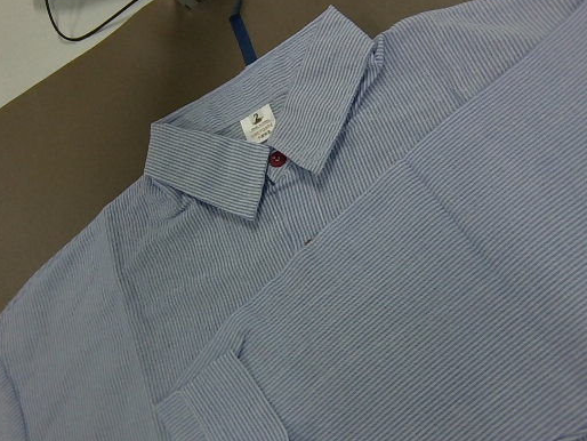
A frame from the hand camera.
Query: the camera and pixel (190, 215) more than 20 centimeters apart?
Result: yes
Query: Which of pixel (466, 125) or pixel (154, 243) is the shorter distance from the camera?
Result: pixel (466, 125)
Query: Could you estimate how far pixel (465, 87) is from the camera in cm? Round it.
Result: 33 centimeters
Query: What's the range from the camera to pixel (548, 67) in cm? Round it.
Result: 31 centimeters
